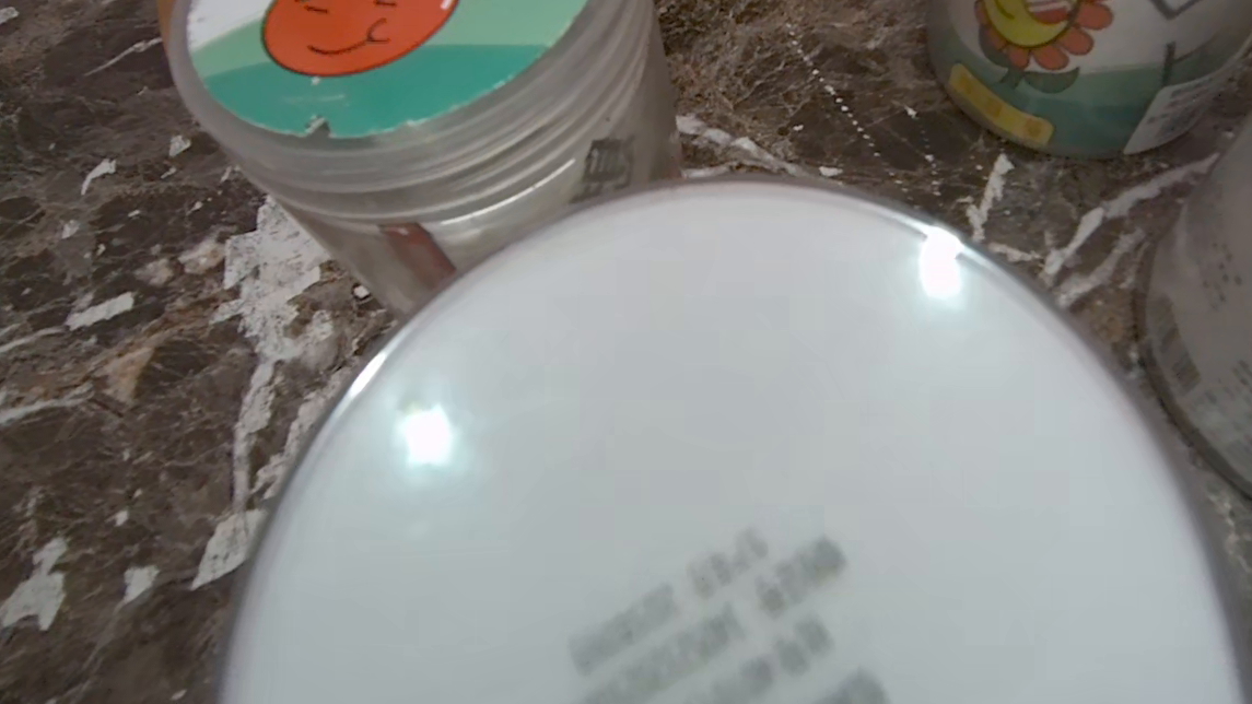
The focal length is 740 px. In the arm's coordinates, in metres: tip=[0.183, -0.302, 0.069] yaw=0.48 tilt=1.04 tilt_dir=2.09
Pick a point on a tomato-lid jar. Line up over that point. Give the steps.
Tomato-lid jar: at (416, 30)
Spot straight below the gripper: (750, 694)
Offset right in the image ~ -0.050 m
Offset up in the image ~ 0.085 m
Image right, in the arm's axes = (cos(yaw), sin(yaw)) = (cos(0.48), sin(0.48)) = (0.887, 0.462)
Image up, in the arm's axes = (-sin(yaw), cos(yaw)) = (-0.462, 0.887)
Move = offset right * image right + offset up * image up = -0.050 * (0.887, 0.462) + 0.085 * (-0.462, 0.887) = (-0.084, 0.052) m
New position = tip + move = (0.183, -0.302) + (-0.084, 0.052) = (0.099, -0.250) m
Distance to move = sqrt((-0.084)**2 + 0.052**2) = 0.099 m
Lined up to begin with (within 0.02 m)? 0.099 >= 0.02, so no
